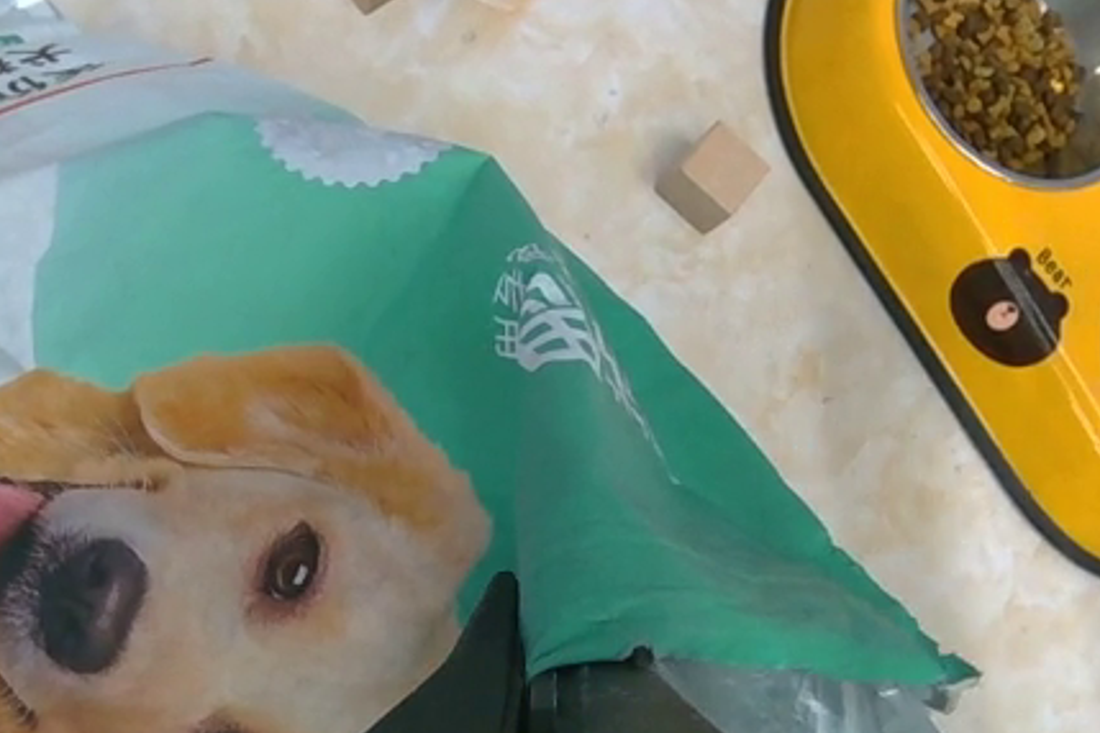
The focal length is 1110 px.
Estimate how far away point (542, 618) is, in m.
0.119
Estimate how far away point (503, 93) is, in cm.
47.0
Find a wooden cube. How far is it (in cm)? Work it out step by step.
Pixel: (708, 180)
Edge pixels: (679, 212), (744, 147)
Apparent span = √((744 - 679)² + (212 - 147)²) = 92 px
Physical span ≈ 3.8 cm
Distance from the camera = focal length × physical span / apparent span = 1110 × 3.8 / 92 = 45.8 cm
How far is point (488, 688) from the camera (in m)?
0.101
